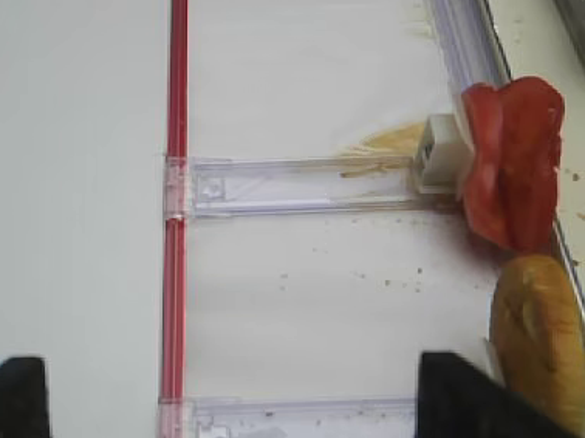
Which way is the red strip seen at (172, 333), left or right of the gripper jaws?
Left.
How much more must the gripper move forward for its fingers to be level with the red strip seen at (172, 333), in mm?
219 mm.
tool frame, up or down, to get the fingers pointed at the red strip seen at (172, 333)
Down.
